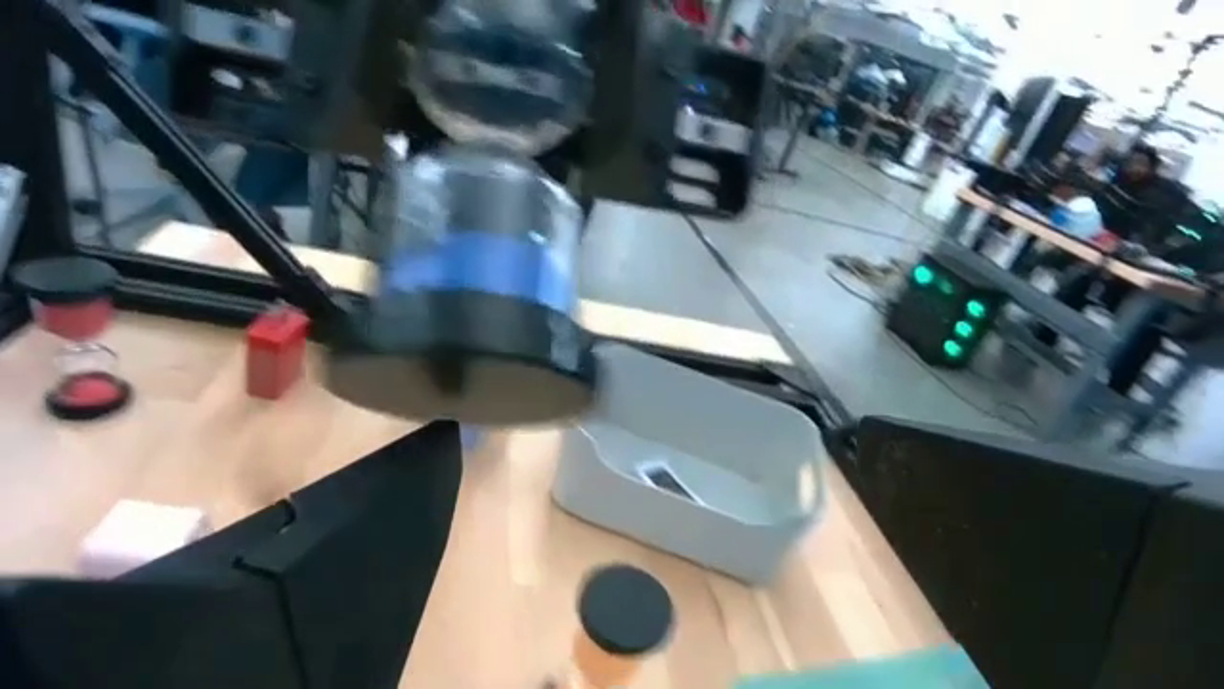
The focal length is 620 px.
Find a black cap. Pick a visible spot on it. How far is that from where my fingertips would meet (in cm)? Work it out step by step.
Where the fingertips would meet: pixel (669, 446), depth ~ 10.9 cm
Black cap: pixel (622, 601), depth ~ 28.7 cm
Forward = object depth - fingertip depth = 28.7 - 10.9 = 17.8 cm
Right of the fingertips ~ -0.5 cm
Down from the fingertips ~ 10.2 cm
Distance = sqrt(forward**2 + right**2 + down**2) = sqrt(17.8**2 + (-0.5)**2 + 10.2**2) = 20.5 cm
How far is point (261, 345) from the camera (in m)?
0.46
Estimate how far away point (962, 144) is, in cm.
372.8
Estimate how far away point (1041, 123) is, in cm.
344.5
